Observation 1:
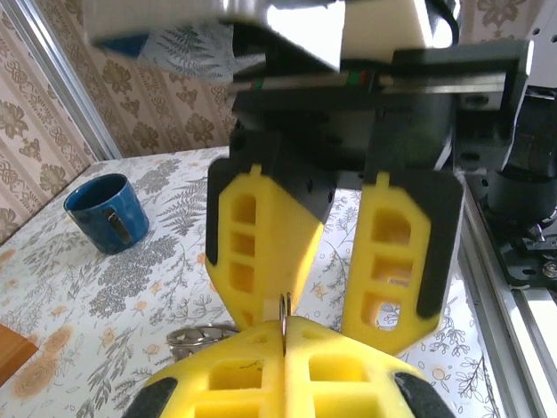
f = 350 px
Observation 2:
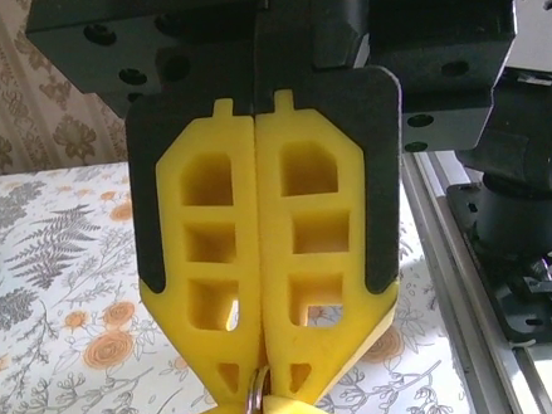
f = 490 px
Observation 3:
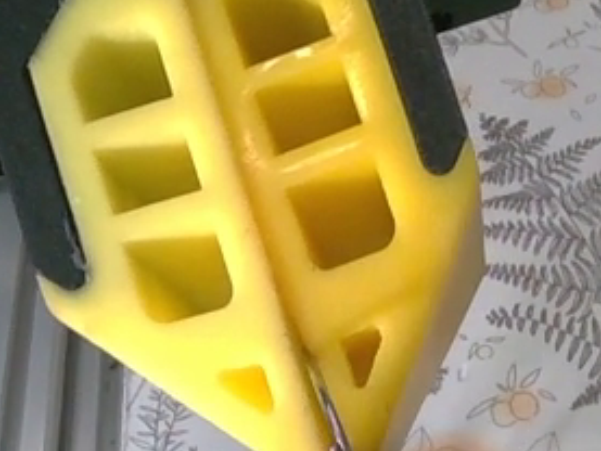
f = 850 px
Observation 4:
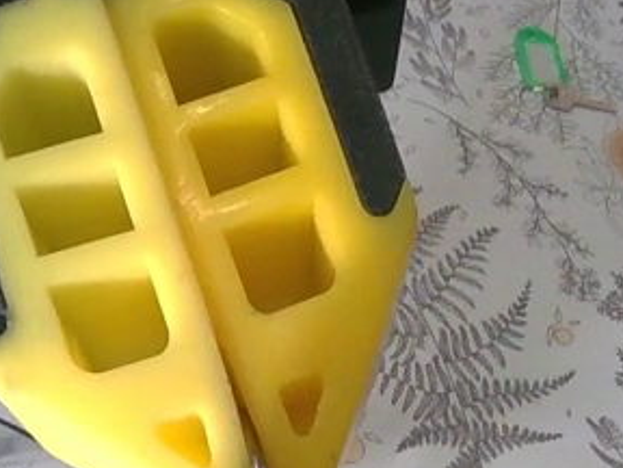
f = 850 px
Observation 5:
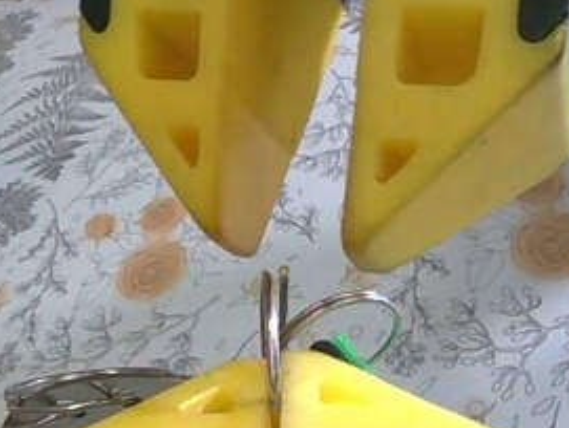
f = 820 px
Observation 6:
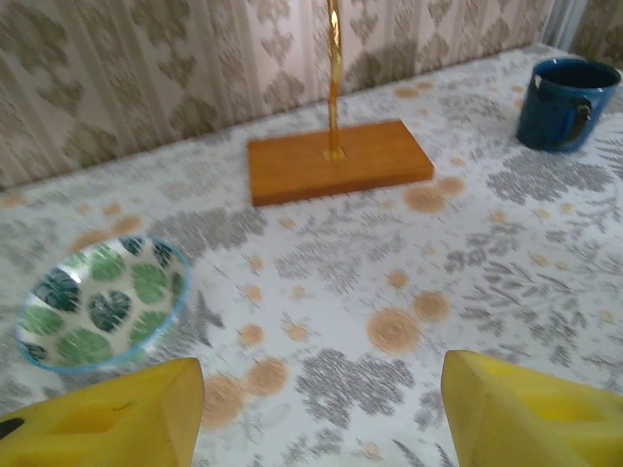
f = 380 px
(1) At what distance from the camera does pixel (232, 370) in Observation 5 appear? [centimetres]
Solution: 9.0 centimetres
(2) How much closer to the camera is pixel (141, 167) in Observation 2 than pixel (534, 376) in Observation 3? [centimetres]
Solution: 20.7 centimetres
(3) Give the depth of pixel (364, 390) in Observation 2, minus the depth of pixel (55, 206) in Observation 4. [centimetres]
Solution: 22.5 centimetres
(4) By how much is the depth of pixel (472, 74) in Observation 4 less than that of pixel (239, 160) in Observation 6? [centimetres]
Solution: 7.3 centimetres
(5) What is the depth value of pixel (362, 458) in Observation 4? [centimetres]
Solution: 29.7 centimetres
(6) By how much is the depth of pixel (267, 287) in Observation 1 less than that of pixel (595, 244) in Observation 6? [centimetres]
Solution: 24.5 centimetres
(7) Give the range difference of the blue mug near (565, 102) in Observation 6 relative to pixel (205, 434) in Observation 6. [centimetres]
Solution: 15.4 centimetres
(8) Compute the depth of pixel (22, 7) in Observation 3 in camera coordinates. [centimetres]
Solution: 9.9 centimetres
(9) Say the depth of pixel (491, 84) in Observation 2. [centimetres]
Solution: 12.6 centimetres
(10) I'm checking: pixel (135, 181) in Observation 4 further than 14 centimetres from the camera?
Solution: no
